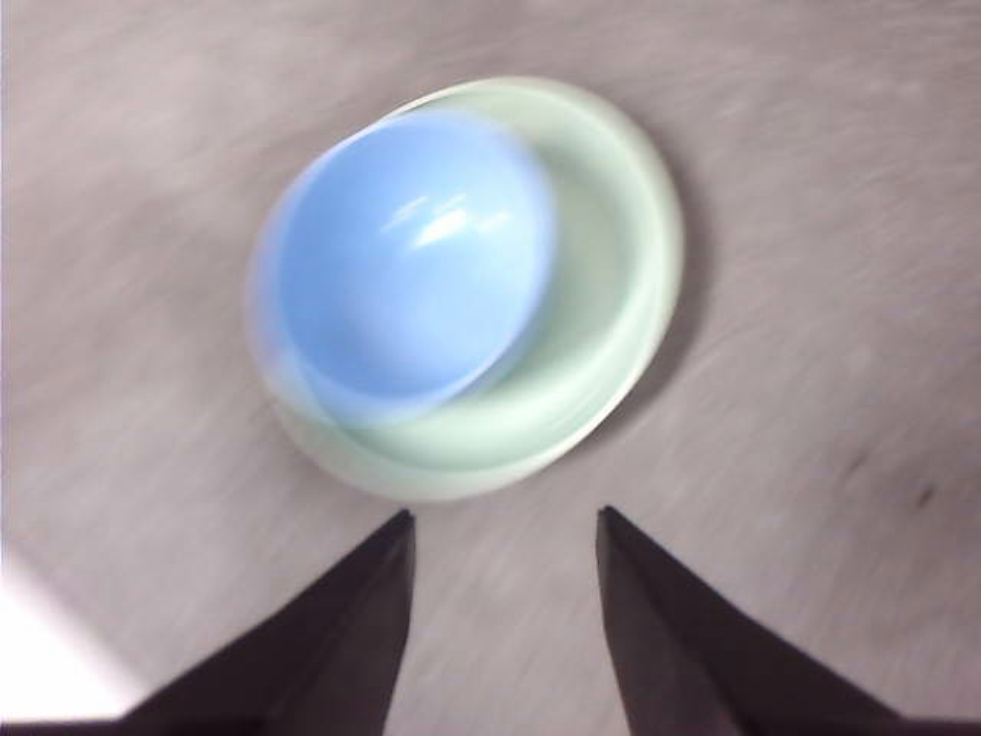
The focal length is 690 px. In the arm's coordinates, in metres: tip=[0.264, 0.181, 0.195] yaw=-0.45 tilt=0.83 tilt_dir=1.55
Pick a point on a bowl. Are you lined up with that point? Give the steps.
Bowl: at (406, 259)
Spot straight below the gripper: (681, 589)
Offset right in the image ≈ -0.116 m
Offset up in the image ≈ 0.154 m
Image right, in the arm's axes = (cos(yaw), sin(yaw)) = (cos(-0.45), sin(-0.45)) = (0.900, -0.435)
Image up, in the arm's axes = (-sin(yaw), cos(yaw)) = (0.435, 0.900)
Move = offset right * image right + offset up * image up = -0.116 * (0.900, -0.435) + 0.154 * (0.435, 0.900) = (-0.037, 0.189) m
Target = tip + move = (0.264, 0.181) + (-0.037, 0.189) = (0.227, 0.370) m
Length of the move = sqrt((-0.037)^2 + 0.189^2) = 0.193 m
Lined up (within 0.02 m)? 0.193 >= 0.02, so no
